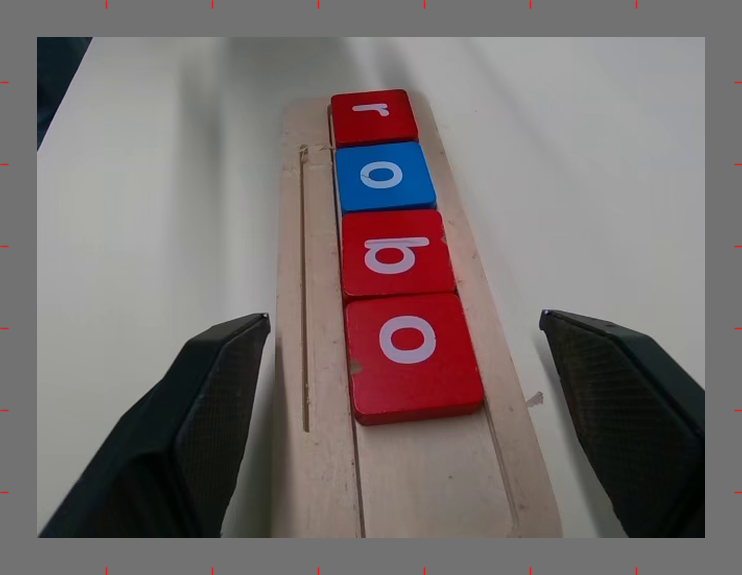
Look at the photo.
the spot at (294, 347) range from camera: 102 mm
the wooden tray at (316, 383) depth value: 95 mm
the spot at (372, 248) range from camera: 113 mm
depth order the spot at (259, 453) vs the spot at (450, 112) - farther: the spot at (450, 112)
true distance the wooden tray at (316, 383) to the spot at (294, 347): 12 mm
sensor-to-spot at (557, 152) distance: 161 mm
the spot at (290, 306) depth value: 109 mm
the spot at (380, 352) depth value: 91 mm
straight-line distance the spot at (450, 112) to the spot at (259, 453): 153 mm
